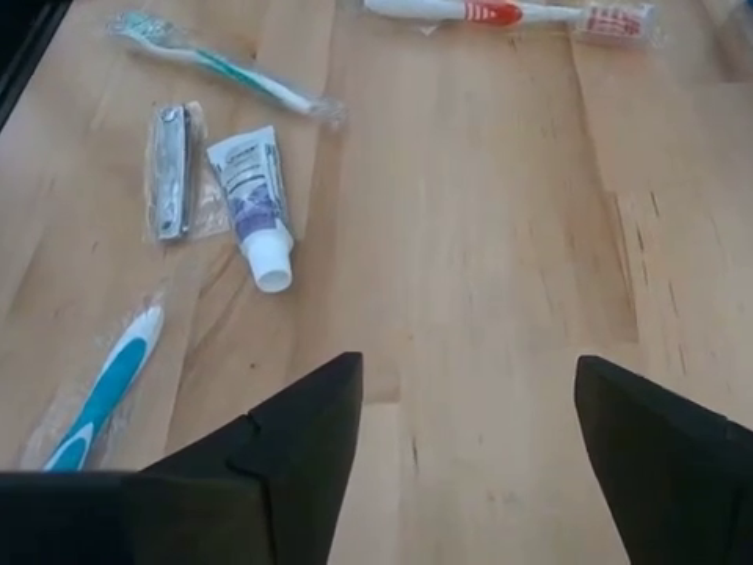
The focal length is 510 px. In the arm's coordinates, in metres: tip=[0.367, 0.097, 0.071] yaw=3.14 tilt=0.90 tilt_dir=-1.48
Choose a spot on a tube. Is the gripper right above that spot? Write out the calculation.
Tube: at (253, 204)
Where the gripper would land: (489, 457)
Error right in the image ~ -0.096 m
Error up in the image ~ 0.103 m
Image right, in the arm's axes = (cos(yaw), sin(yaw)) = (cos(3.14), sin(3.14)) = (-1.000, 0.002)
Image up, in the arm's axes = (-sin(yaw), cos(yaw)) = (-0.002, -1.000)
Move = error right * image right + error up * image up = -0.096 * (-1.000, 0.002) + 0.103 * (-0.002, -1.000) = (0.096, -0.103) m
Target = tip + move = (0.367, 0.097) + (0.096, -0.103) = (0.463, -0.006) m
Distance to move = sqrt(0.096**2 + (-0.103)**2) = 0.141 m
Lined up (within 0.02 m)? 0.141 >= 0.02, so no
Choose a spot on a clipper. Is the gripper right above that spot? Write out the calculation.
Clipper: at (170, 149)
Where the gripper would land: (489, 457)
Error right in the image ~ -0.151 m
Error up in the image ~ 0.150 m
Image right, in the arm's axes = (cos(yaw), sin(yaw)) = (cos(3.14), sin(3.14)) = (-1.000, 0.002)
Image up, in the arm's axes = (-sin(yaw), cos(yaw)) = (-0.002, -1.000)
Move = error right * image right + error up * image up = -0.151 * (-1.000, 0.002) + 0.150 * (-0.002, -1.000) = (0.151, -0.150) m
Target = tip + move = (0.367, 0.097) + (0.151, -0.150) = (0.518, -0.053) m
Distance to move = sqrt(0.151**2 + (-0.150)**2) = 0.213 m
Lined up (within 0.02 m)? 0.213 >= 0.02, so no
